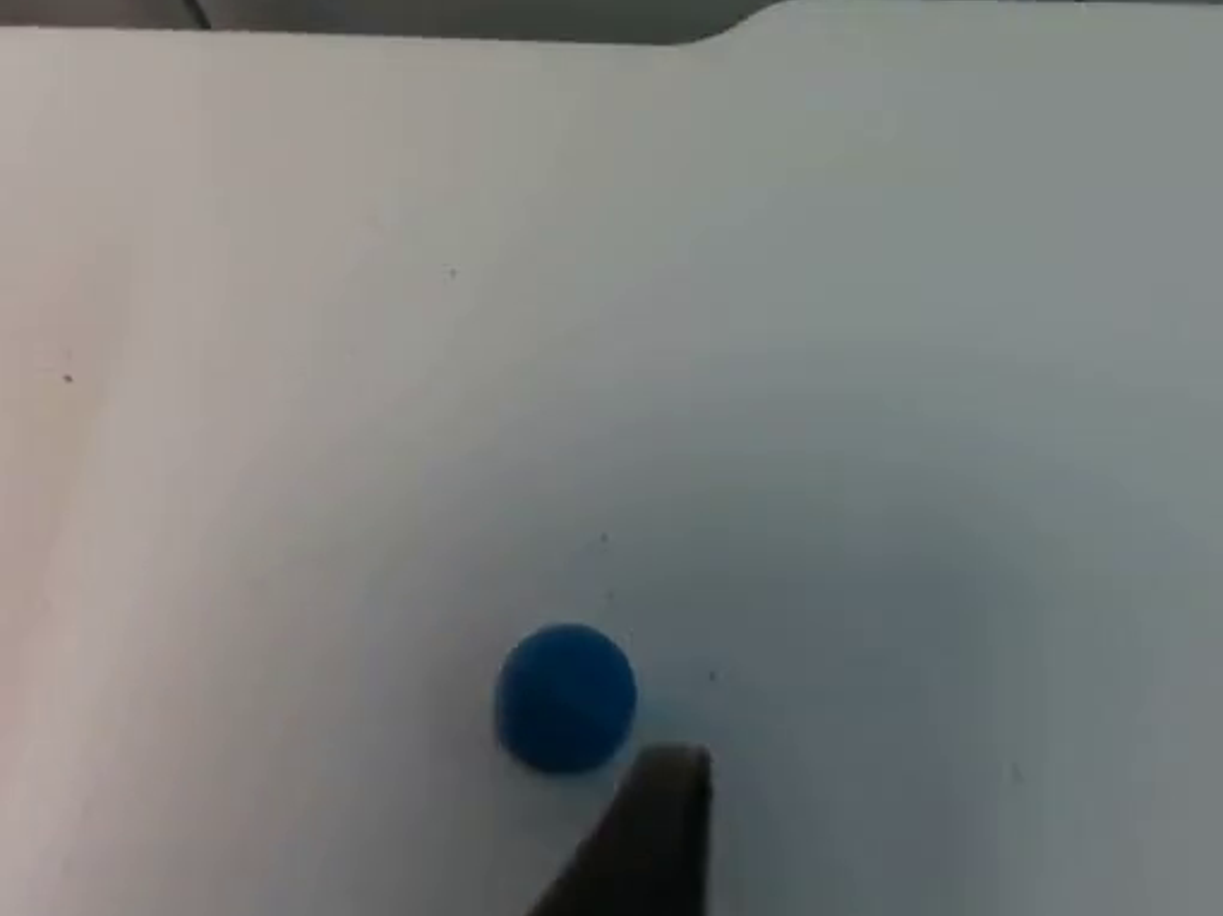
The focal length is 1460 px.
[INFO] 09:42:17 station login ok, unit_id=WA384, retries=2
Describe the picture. A small round blue object sits on a pale surface with a few dark specks, and a dark, blurry gripper tip reaches in from the bottom edge.
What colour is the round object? The round object is blue.
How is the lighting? The lighting is rather dim, with a soft shadow over the lower right.
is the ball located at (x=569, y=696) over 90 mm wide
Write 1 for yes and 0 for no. 0
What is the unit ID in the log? WA384
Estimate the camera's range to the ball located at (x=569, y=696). 423 mm.
